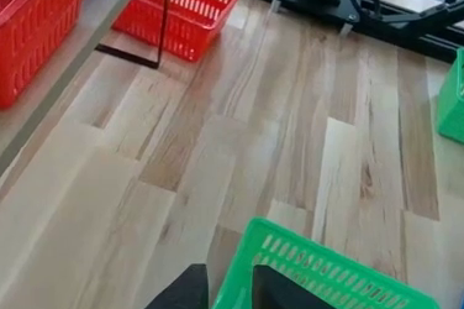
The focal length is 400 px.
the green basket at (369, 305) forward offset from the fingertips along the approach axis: 18.4 centimeters
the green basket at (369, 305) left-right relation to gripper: right
